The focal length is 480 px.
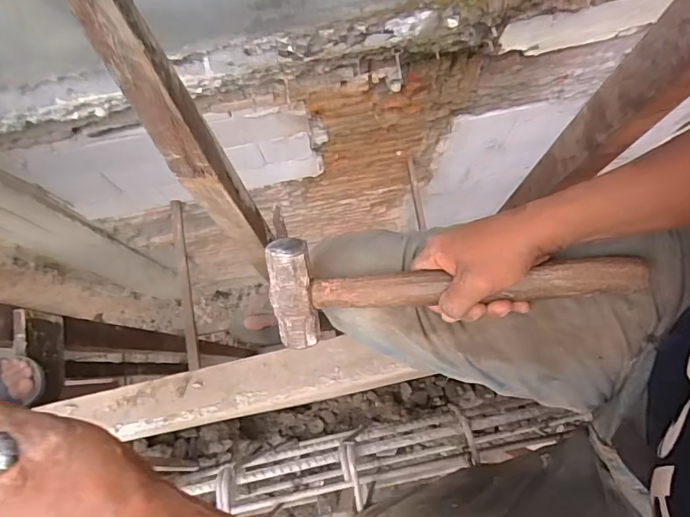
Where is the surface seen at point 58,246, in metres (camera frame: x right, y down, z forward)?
(-1.412, -0.061, 2.358)

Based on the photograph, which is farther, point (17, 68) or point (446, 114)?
point (446, 114)

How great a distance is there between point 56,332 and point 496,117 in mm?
1759

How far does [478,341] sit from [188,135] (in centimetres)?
34.1

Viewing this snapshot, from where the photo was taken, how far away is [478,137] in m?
2.157

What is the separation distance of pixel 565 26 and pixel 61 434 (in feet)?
5.247

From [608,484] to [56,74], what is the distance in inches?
54.56

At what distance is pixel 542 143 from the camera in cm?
232.2

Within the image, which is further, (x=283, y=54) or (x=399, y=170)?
(x=399, y=170)

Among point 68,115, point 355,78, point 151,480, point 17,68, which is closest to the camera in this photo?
point 151,480

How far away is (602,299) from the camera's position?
16.09 inches

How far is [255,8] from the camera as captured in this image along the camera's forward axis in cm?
112.3

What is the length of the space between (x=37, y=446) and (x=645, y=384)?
17.33 inches

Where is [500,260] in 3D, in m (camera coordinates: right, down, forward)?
(0.121, 0.002, 0.370)

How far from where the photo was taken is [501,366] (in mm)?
443

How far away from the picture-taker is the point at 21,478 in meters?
0.272

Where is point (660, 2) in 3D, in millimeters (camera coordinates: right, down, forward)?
(927, -751, 1401)

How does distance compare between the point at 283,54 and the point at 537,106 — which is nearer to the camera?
the point at 283,54

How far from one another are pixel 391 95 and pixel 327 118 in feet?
0.805

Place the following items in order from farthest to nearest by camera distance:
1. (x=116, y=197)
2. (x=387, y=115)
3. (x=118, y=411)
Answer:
(x=116, y=197) → (x=387, y=115) → (x=118, y=411)

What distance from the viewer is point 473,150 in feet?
7.468

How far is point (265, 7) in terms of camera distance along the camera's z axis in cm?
112.3

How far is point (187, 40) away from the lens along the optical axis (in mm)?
1169
